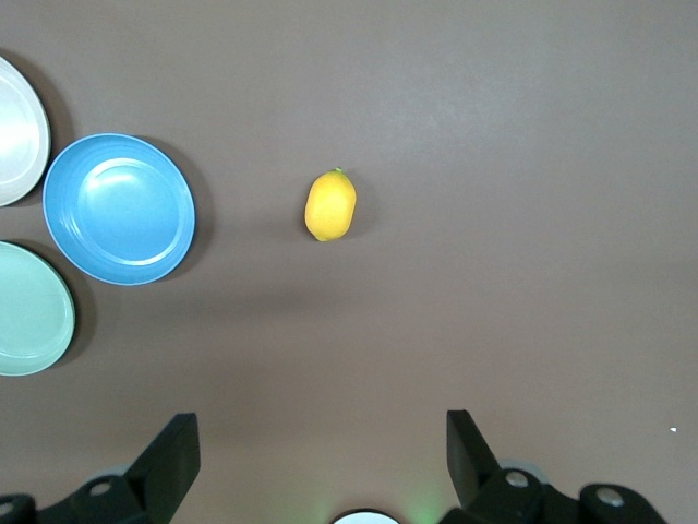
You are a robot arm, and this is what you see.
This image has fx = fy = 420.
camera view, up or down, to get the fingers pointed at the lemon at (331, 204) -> Up
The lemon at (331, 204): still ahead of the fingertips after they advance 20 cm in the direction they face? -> Yes
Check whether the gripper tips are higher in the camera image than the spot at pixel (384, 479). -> Yes
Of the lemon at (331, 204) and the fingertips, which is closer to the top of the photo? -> The lemon at (331, 204)
